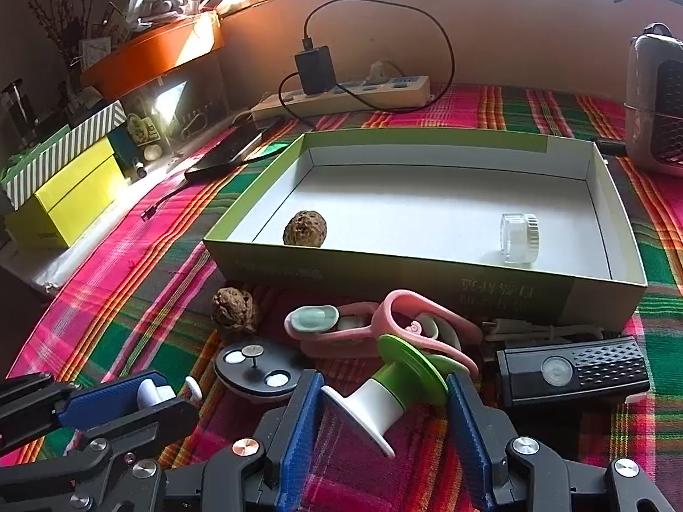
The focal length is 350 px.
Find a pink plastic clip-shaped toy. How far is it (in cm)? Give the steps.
Position in the image: (327, 332)
Edge pixels: (288, 315), (482, 339)
Size in the image = sqrt((482 - 288)^2 + (339 - 315)^2) = 195 px
Real size ≈ 8.8 cm
Distance = focal length * real size / size in the image = 350 * 8.8 / 195 = 15.8 cm
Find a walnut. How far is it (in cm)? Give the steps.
Position in the image: (305, 229)
Edge pixels: (285, 226), (326, 230)
Size in the image = sqrt((326 - 285)^2 + (230 - 226)^2) = 41 px
Real size ≈ 2.5 cm
Distance = focal length * real size / size in the image = 350 * 2.5 / 41 = 21.3 cm
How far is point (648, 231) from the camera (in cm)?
19.1
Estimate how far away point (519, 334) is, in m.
0.14
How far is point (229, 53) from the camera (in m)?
0.50
